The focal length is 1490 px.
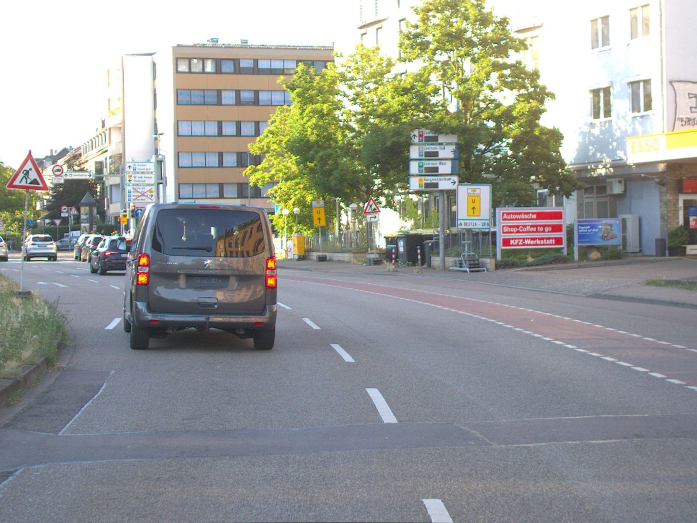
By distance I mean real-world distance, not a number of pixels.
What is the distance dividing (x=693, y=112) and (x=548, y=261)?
8396mm

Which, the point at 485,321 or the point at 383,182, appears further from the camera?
the point at 383,182

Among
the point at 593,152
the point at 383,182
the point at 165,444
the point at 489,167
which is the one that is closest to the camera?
the point at 165,444

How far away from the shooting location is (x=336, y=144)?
68115mm

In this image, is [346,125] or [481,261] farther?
[346,125]

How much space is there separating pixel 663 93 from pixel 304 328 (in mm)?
38082

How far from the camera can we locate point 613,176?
193ft

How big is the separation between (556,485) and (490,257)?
1721 inches

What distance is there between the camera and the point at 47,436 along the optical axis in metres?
10.8

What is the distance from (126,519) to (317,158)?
62665 mm

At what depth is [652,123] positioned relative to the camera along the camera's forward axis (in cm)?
5589

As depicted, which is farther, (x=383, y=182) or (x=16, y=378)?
(x=383, y=182)

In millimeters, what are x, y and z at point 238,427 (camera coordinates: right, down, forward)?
(-841, 1264, 11442)

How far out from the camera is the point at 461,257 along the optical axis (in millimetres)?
56102

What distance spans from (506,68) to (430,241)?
17.2 m

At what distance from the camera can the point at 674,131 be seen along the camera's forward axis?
5157cm

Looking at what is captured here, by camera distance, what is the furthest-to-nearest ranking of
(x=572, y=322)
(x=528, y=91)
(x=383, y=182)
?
(x=383, y=182)
(x=528, y=91)
(x=572, y=322)

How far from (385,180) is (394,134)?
8.88 metres

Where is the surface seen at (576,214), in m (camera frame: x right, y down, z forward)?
(8.12, -1.66, 53.22)

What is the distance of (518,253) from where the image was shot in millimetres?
52313

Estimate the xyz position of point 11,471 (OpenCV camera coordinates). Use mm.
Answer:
(-2129, 1318, 9414)

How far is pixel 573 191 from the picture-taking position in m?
62.7

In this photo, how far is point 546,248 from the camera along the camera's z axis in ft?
184
